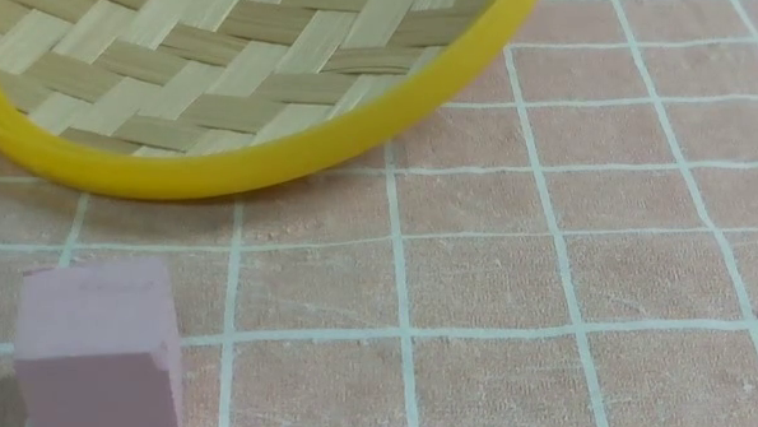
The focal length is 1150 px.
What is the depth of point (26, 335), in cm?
26.5
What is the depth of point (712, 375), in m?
0.306
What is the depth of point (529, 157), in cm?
37.9
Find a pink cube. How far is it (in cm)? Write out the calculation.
Location: (100, 339)
Endpoints: (16, 367), (180, 354)
Apparent size = √((180 − 16)² + (367 − 354)²) = 165 px
Real size ≈ 3.6 cm
Distance = focal length × real size ÷ apparent size = 1150 × 3.6 ÷ 165 = 25.1 cm
